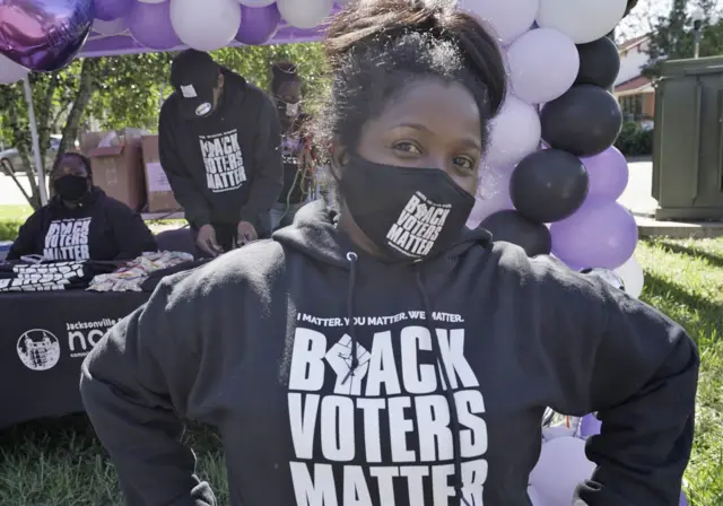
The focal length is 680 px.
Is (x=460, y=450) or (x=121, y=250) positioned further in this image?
(x=121, y=250)

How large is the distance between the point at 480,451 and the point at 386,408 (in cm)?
16

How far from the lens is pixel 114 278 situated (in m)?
3.20

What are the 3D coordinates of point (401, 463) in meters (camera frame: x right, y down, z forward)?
(0.06, 0.32, 1.03)

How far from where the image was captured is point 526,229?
2834mm

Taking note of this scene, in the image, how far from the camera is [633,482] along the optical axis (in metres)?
1.15

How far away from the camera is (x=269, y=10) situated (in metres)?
4.18

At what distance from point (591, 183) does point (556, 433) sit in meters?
1.35

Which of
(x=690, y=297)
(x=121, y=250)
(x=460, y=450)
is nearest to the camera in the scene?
(x=460, y=450)

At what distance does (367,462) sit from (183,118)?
3406mm

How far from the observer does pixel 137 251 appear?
4.01 m

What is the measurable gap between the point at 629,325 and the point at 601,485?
30 cm

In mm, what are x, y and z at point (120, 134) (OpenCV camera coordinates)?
(-3650, -1786, 10328)

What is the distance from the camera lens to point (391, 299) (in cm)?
114

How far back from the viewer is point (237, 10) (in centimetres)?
371

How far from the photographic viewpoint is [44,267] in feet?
10.8

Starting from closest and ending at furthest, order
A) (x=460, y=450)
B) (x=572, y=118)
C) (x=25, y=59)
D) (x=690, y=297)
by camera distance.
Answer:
(x=460, y=450) < (x=572, y=118) < (x=25, y=59) < (x=690, y=297)

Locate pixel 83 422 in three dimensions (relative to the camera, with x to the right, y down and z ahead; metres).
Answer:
(-1.47, 0.90, 3.61)

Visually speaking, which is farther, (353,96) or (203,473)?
(203,473)

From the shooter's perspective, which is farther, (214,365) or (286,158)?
(286,158)

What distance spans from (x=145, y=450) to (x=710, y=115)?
8.74m

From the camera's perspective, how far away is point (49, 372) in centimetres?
314

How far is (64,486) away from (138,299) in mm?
852
